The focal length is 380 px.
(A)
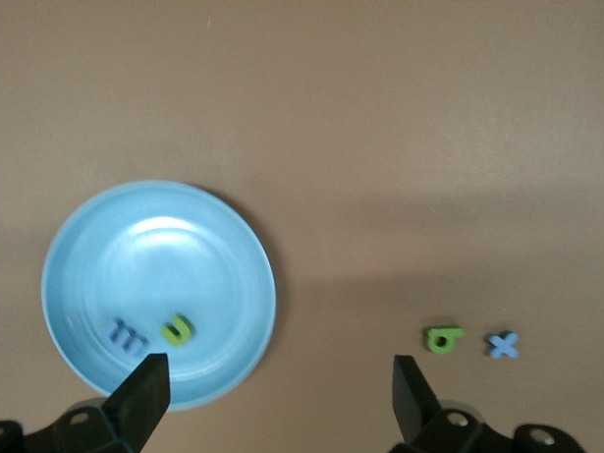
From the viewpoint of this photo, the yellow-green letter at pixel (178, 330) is 34.7cm away.
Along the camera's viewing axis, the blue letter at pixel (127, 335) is 34.4cm out.
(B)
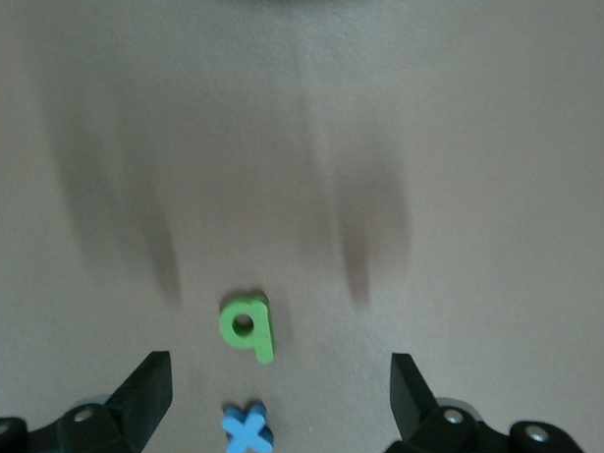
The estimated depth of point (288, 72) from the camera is 17.0cm.
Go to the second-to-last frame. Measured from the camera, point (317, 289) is 35.3cm away.
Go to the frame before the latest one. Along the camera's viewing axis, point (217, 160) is 34.2cm out.
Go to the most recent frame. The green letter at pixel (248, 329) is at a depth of 18.8cm.
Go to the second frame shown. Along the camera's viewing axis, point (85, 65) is 17.0cm out.
